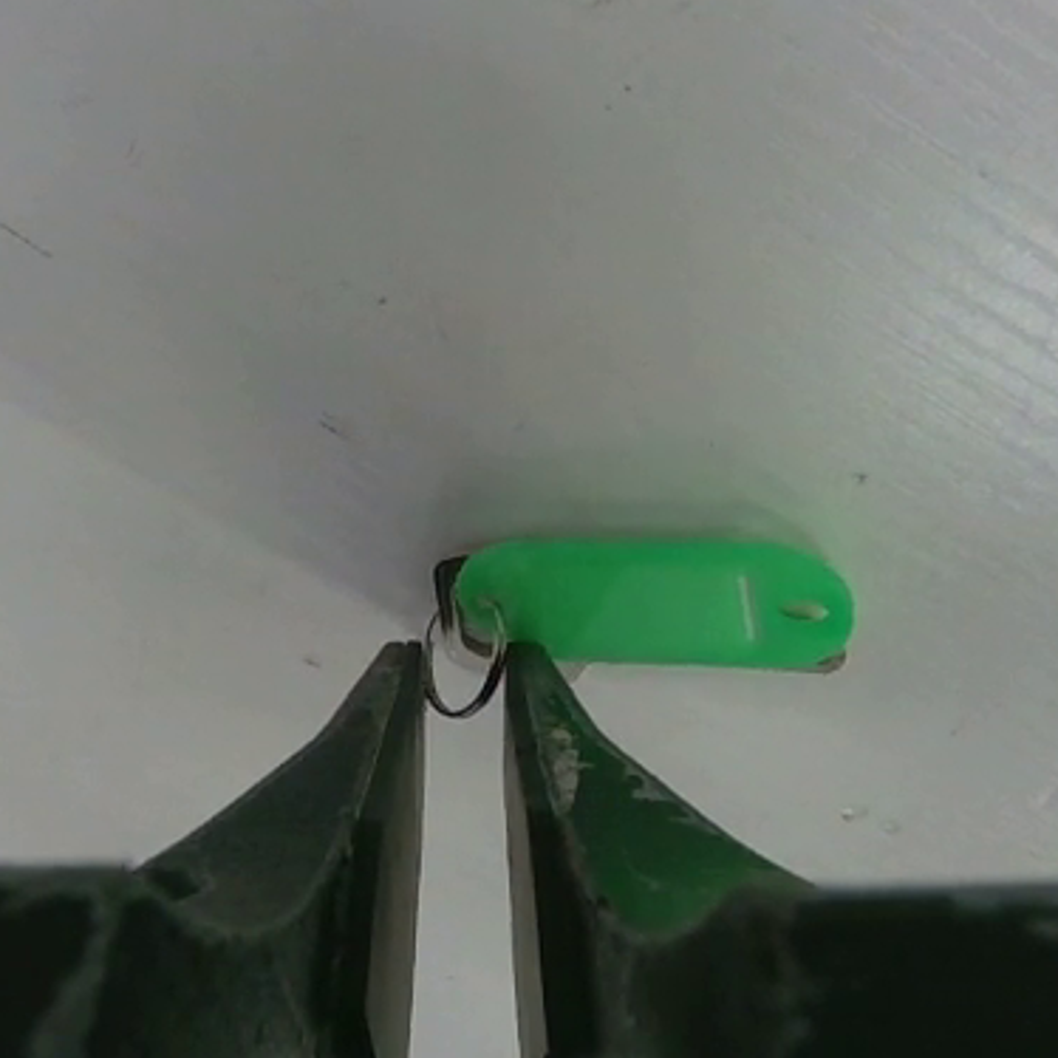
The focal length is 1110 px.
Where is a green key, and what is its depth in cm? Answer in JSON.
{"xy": [646, 601], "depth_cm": 13.2}
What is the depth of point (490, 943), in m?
0.199
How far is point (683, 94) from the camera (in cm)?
10.4
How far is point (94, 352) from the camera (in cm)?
14.0
